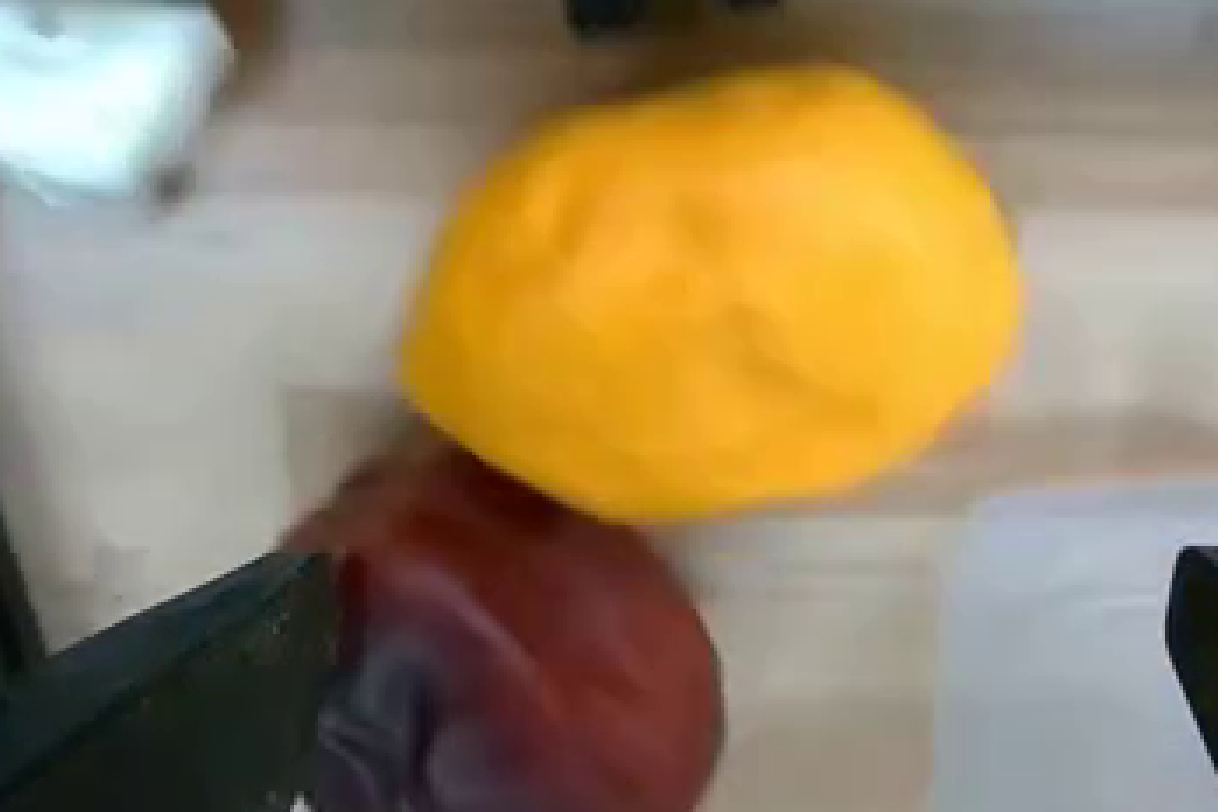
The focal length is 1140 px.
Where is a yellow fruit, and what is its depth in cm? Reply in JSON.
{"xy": [719, 309], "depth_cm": 12.0}
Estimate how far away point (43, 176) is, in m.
0.136
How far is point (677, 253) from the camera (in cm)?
12.0
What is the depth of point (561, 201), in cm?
12.3
